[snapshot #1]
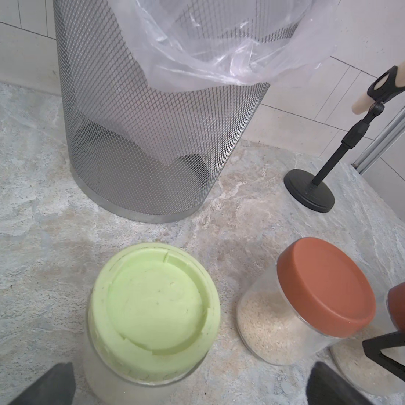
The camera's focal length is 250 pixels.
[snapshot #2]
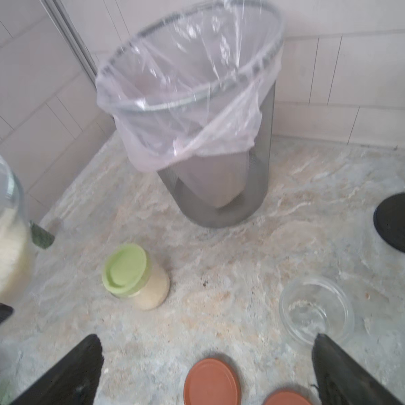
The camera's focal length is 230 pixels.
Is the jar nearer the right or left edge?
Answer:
left
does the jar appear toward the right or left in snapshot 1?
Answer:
right
